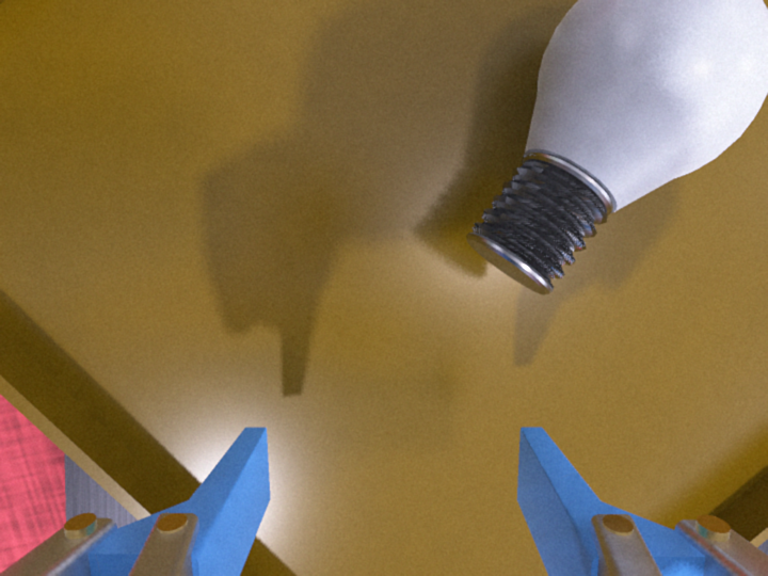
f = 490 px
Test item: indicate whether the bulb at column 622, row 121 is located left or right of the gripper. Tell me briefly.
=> Right!
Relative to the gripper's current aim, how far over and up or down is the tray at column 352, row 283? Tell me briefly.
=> 12 mm left and 40 mm up, then it's aligned.
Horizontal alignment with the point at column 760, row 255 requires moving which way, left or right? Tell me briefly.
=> The answer is right.
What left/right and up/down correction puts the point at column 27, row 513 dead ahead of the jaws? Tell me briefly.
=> The offset is 110 mm left and 29 mm down.
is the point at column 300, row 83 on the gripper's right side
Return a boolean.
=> False
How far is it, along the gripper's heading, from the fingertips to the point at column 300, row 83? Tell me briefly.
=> Approx. 32 mm.
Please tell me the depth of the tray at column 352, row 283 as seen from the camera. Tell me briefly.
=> Somewhere near 143 mm.
